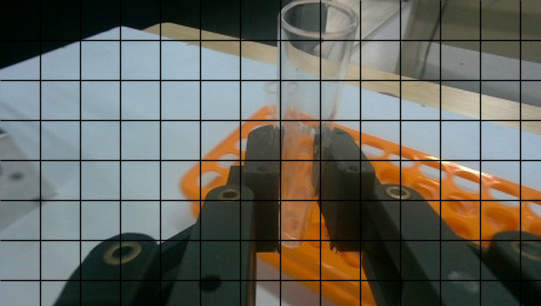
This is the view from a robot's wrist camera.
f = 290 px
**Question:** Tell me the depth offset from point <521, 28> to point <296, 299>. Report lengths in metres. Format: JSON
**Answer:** {"value_m": -0.935}

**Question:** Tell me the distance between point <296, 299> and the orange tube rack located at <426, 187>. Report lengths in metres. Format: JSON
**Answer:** {"value_m": 0.116}

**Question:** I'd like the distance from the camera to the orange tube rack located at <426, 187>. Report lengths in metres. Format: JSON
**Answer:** {"value_m": 0.197}

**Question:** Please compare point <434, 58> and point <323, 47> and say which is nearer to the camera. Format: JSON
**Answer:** {"value": "point <323, 47>"}

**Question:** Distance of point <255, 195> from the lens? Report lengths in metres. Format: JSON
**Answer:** {"value_m": 0.079}

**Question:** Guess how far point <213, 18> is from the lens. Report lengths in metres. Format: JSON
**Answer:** {"value_m": 1.271}

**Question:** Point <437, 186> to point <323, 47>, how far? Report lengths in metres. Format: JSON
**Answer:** {"value_m": 0.174}

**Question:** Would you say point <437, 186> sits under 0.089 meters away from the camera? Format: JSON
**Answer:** {"value": false}

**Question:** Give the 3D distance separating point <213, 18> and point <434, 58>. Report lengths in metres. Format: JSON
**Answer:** {"value_m": 1.513}

